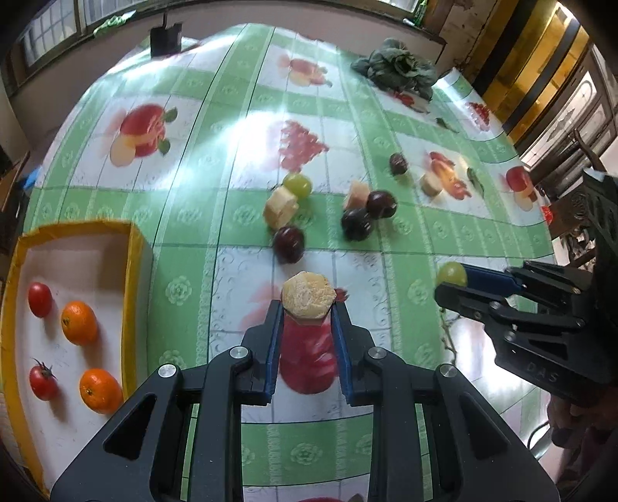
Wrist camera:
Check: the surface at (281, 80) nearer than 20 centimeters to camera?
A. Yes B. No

B

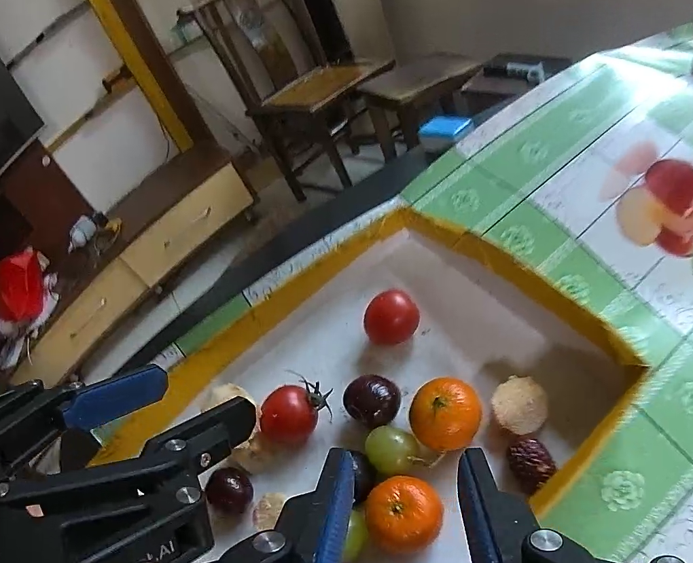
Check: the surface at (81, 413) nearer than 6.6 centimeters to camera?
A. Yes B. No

B

